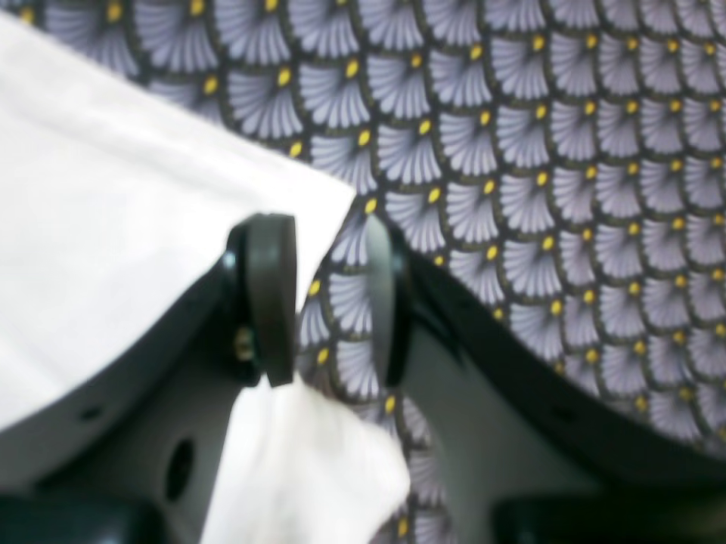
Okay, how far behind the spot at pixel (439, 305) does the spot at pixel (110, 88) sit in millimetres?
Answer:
55 mm
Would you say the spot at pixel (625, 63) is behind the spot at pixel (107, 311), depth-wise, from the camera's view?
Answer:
yes
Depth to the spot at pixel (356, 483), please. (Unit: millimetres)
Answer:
177 mm
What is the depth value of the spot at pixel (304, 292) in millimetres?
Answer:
162 mm
